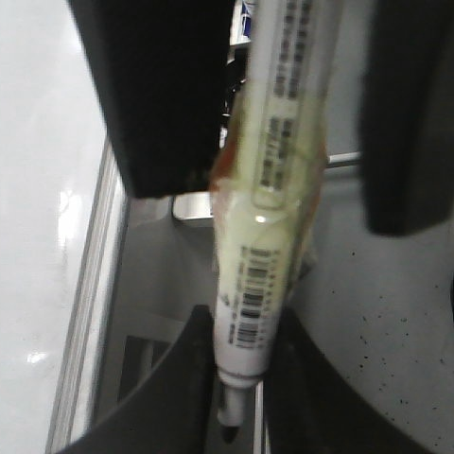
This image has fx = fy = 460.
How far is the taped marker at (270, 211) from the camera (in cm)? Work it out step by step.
Real size ~ 1.8 cm
Endpoints: (212, 198), (312, 221)
Apparent size = sqrt((312 - 212)**2 + (221 - 198)**2) = 103 px
Depth = focal length * real size / apparent size = 460 * 1.8 / 103 = 8.0 cm
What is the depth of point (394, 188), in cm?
6.6
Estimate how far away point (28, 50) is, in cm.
30.3
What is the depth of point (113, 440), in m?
0.063
